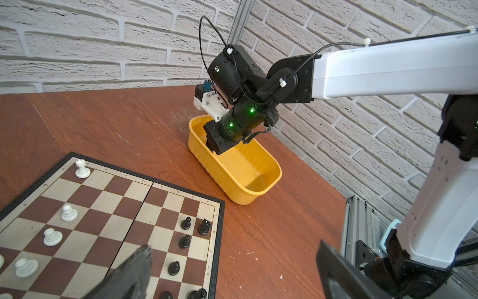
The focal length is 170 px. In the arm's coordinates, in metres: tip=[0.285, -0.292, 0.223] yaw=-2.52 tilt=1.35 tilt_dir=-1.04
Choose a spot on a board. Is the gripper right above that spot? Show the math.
Board: pixel (133, 209)
Spot straight below the gripper: below the picture
Offset right in the picture ≈ -0.101 m
Offset up in the picture ≈ 0.122 m
Picture right, in the arm's axes = (cos(yaw), sin(yaw)) = (cos(-2.52), sin(-2.52)) = (-0.813, -0.582)
Picture up, in the arm's axes = (-sin(yaw), cos(yaw)) = (0.582, -0.813)
Move = offset right × picture right + offset up × picture up = -0.101 × (-0.813, -0.582) + 0.122 × (0.582, -0.813) = (0.153, -0.040) m
New position = tip + move = (0.285, -0.292) + (0.153, -0.040) = (0.438, -0.332) m
Length of the move = √(0.153² + (-0.040)²) = 0.158 m
Lined up (within 0.02 m)? 0.158 ≥ 0.02, so no
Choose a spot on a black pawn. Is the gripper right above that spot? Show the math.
Black pawn: pixel (173, 269)
Spot straight below the gripper: below the picture
Offset right in the picture ≈ -0.017 m
Offset up in the picture ≈ 0.048 m
Picture right, in the arm's axes = (cos(yaw), sin(yaw)) = (cos(-2.52), sin(-2.52)) = (-0.813, -0.582)
Picture up, in the arm's axes = (-sin(yaw), cos(yaw)) = (0.582, -0.813)
Move = offset right × picture right + offset up × picture up = -0.017 × (-0.813, -0.582) + 0.048 × (0.582, -0.813) = (0.042, -0.029) m
New position = tip + move = (0.285, -0.292) + (0.042, -0.029) = (0.327, -0.321) m
Length of the move = √(0.042² + (-0.029)²) = 0.051 m
Lined up (within 0.02 m)? 0.051 ≥ 0.02, so no
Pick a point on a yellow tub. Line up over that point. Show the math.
Yellow tub: pixel (246, 171)
Spot straight below the gripper: below the picture
Offset right in the picture ≈ 0.124 m
Offset up in the picture ≈ 0.298 m
Picture right, in the arm's axes = (cos(yaw), sin(yaw)) = (cos(-2.52), sin(-2.52)) = (-0.813, -0.582)
Picture up, in the arm's axes = (-sin(yaw), cos(yaw)) = (0.582, -0.813)
Move = offset right × picture right + offset up × picture up = 0.124 × (-0.813, -0.582) + 0.298 × (0.582, -0.813) = (0.073, -0.314) m
New position = tip + move = (0.285, -0.292) + (0.073, -0.314) = (0.358, -0.606) m
Length of the move = √(0.073² + (-0.314)²) = 0.322 m
Lined up before moving (within 0.02 m)? 0.322 ≥ 0.02, so no
